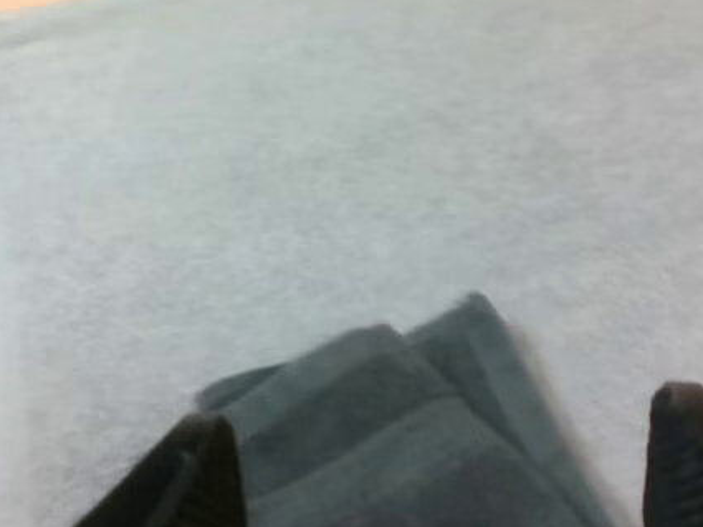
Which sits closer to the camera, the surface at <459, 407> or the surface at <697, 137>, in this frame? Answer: The surface at <459, 407>.
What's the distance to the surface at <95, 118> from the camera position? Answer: 53.1 cm.
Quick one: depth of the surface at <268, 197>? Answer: 49.6 cm.
